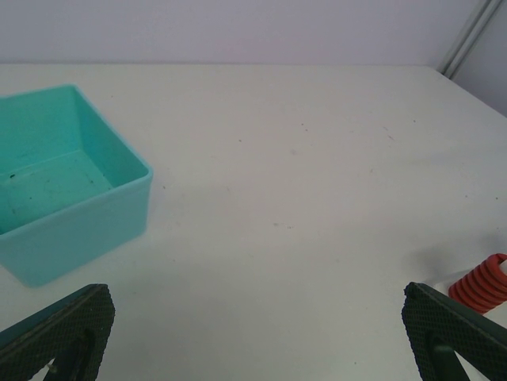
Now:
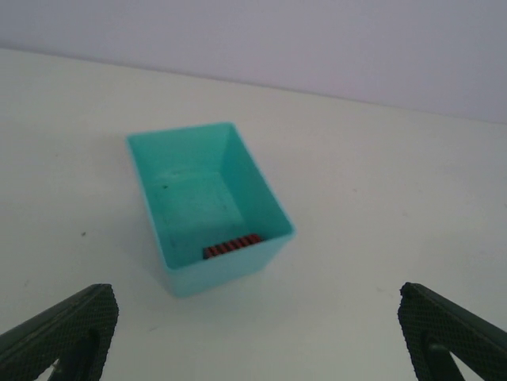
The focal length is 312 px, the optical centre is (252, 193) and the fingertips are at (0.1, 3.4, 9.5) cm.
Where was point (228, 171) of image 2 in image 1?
[88, 143]
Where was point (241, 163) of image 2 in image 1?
[94, 126]
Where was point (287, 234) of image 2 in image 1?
[142, 176]
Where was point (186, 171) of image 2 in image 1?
[38, 153]
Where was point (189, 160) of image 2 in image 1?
[36, 139]
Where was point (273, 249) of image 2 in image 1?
[137, 201]
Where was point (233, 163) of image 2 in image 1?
[89, 131]
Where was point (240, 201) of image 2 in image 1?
[106, 169]
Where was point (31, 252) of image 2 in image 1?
out of view
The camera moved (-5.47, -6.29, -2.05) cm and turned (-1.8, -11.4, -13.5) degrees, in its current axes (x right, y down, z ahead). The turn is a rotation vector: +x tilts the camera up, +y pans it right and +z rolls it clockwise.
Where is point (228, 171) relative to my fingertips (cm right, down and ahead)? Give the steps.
Same point in image 1: (88, 143)
Lens distortion: small
Without the rotation = (88, 143) rotated by (1.8, 11.4, 13.5) degrees = (175, 110)
Disparity in y = 110 − 171 = -61 px
Pixels from centre = 110 − 193 = -83 px
Depth = (focal length × move down − pixels from centre × move ahead) ÷ disparity = (312 × (-6.29) − (-83) × (-2.05)) ÷ (-61) = (-1962.48 − 170.15) ÷ (-61) = -2132.63 ÷ (-61) = 35.0 cm
Right of the camera = (x − centre x) × depth ÷ focal length = (228 − 252) × 35.0 ÷ 312 = -2.7 cm
Down from the camera = (y − centre y) × depth ÷ focal length = (171 − 193) × 35.0 ÷ 312 = -2.5 cm
From the fingertips = (right, down, depth) − fingertips = (-2.7, -2.5, 35.0) − (0.1, 3.4, 9.5) = (-2.8, -5.9, 25.5) cm
Would the fingertips close on that exact spot? no
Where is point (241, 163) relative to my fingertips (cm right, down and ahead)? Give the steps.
Same point in image 1: (94, 126)
Lens distortion: small
Without the rotation = (94, 126) rotated by (1.8, 11.4, 13.5) degrees = (184, 95)
Disparity in y = 95 − 163 = -68 px
Pixels from centre = 95 − 193 = -98 px
Depth = (focal length × move down − pixels from centre × move ahead) ÷ disparity = (312 × (-6.29) − (-98) × (-2.05)) ÷ (-68) = (-1962.48 − 200.9) ÷ (-68) = -2163.38 ÷ (-68) = 31.8 cm
Right of the camera = (x − centre x) × depth ÷ focal length = (241 − 252) × 31.8 ÷ 312 = -1.1 cm
Down from the camera = (y − centre y) × depth ÷ focal length = (163 − 193) × 31.8 ÷ 312 = -3.1 cm
From the fingertips = (right, down, depth) − fingertips = (-1.1, -3.1, 31.8) − (0.1, 3.4, 9.5) = (-1.2, -6.5, 22.3) cm
Would the fingertips close on that exact spot? no
